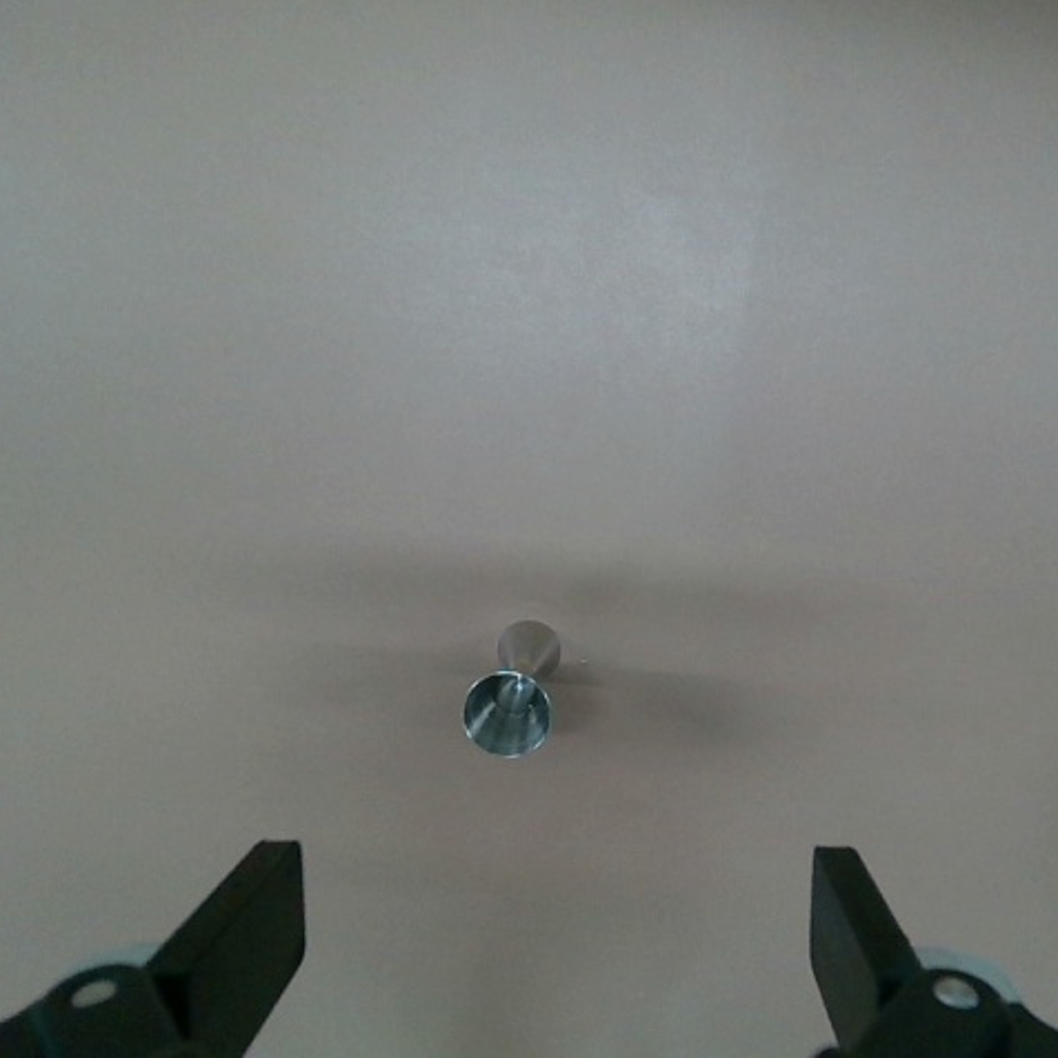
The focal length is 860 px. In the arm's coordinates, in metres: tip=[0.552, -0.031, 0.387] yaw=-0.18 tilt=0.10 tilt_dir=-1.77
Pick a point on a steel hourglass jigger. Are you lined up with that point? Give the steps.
Steel hourglass jigger: at (507, 703)
Going straight down, the gripper lands at: (601, 516)
Offset right in the picture ~ -0.051 m
Offset up in the picture ~ -0.082 m
Picture right, in the arm's axes = (cos(yaw), sin(yaw)) = (cos(-0.18), sin(-0.18)) = (0.984, -0.179)
Picture up, in the arm's axes = (-sin(yaw), cos(yaw)) = (0.179, 0.984)
Move = offset right * picture right + offset up * picture up = -0.051 * (0.984, -0.179) + (-0.082) * (0.179, 0.984) = (-0.065, -0.072) m
Goal = tip + move = (0.552, -0.031) + (-0.065, -0.072) = (0.487, -0.103) m
Distance to move = sqrt((-0.065)**2 + (-0.072)**2) = 0.097 m
Lined up (within 0.02 m)? 0.097 >= 0.02, so no
